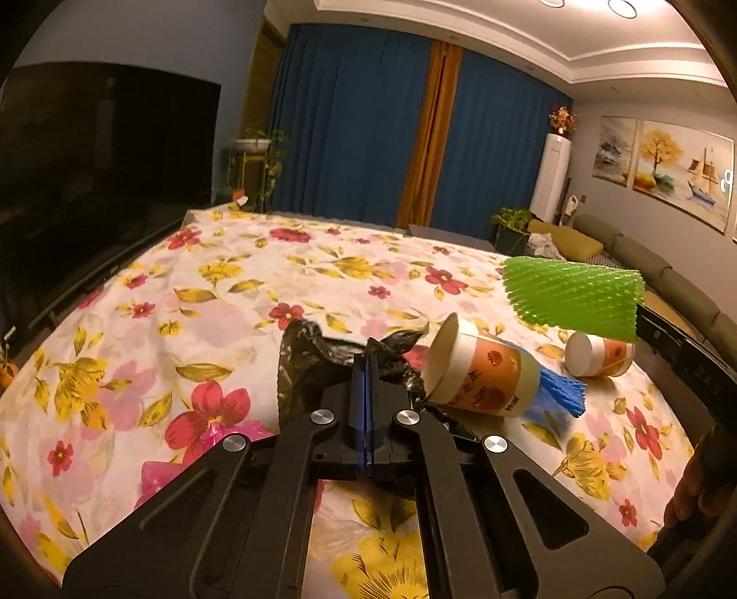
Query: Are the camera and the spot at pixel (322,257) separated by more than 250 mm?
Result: Yes.
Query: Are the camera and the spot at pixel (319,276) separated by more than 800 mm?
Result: No.
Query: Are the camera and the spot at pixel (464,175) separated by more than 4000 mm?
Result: No.
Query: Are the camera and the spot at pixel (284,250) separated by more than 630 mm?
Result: No.
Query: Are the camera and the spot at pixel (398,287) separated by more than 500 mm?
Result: No.
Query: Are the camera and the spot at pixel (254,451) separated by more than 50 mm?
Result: Yes.
